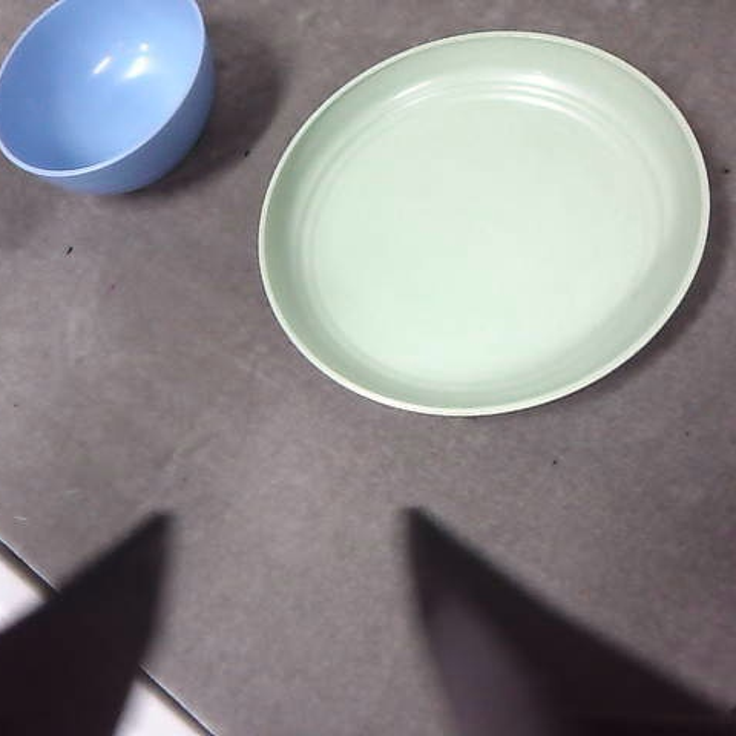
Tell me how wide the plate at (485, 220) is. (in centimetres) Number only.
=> 19.8
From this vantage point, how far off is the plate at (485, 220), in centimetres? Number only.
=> 34.2
